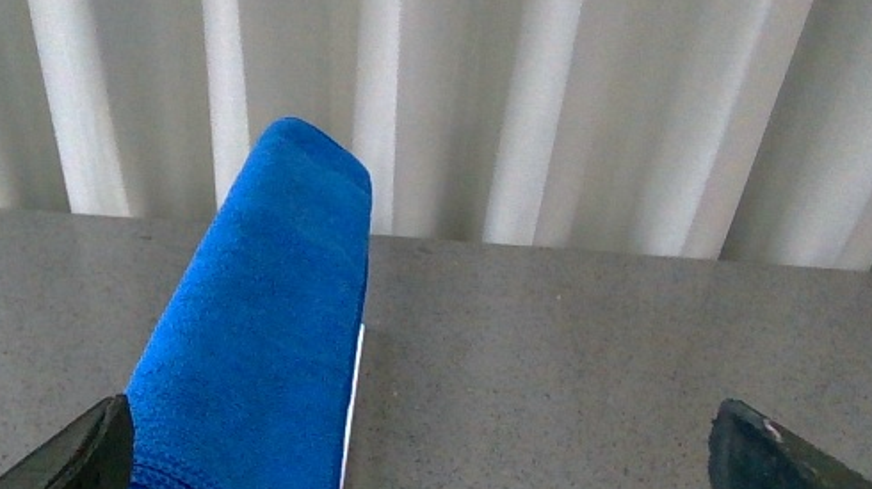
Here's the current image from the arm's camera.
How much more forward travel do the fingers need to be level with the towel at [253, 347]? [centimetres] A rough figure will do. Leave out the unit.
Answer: 19
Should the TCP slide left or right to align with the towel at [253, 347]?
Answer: left
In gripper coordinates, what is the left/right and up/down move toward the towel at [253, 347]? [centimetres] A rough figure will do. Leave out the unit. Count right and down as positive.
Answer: -5, 12
